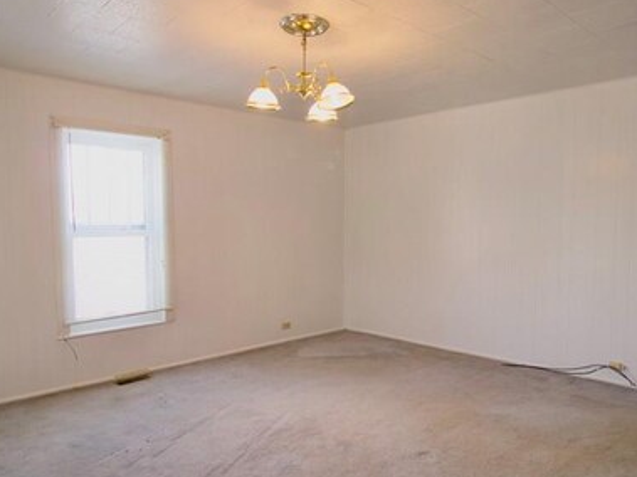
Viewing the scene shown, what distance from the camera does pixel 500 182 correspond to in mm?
4873

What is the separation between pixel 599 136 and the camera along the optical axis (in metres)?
4.19

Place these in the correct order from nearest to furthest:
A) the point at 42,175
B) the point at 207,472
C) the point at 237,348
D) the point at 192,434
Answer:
the point at 207,472
the point at 192,434
the point at 42,175
the point at 237,348

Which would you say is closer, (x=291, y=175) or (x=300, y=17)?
(x=300, y=17)

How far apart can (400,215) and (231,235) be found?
1.95 metres

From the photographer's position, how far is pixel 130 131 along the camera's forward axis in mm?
4495

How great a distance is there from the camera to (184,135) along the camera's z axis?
486 cm

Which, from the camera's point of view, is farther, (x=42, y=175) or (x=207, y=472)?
(x=42, y=175)

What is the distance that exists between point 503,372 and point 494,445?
5.32 ft

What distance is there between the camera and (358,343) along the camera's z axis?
563cm

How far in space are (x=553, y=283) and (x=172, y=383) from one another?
3.53 meters

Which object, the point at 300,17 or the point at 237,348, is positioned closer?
the point at 300,17

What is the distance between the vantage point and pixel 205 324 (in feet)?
16.6

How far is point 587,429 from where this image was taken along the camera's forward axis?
10.5 ft

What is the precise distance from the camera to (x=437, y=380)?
14.1 feet

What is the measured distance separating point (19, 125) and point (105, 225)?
1.00 m

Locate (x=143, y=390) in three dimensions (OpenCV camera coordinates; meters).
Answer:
(-1.43, 1.26, 4.13)

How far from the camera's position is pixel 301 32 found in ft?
9.85

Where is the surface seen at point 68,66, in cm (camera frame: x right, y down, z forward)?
(-184, -127, 383)

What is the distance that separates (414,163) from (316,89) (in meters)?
2.03

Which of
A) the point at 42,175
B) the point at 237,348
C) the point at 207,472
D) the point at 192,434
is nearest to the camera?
the point at 207,472

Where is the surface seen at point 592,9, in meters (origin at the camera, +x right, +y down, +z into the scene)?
(1.49, -1.24, 2.69)

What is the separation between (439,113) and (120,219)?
3380 mm
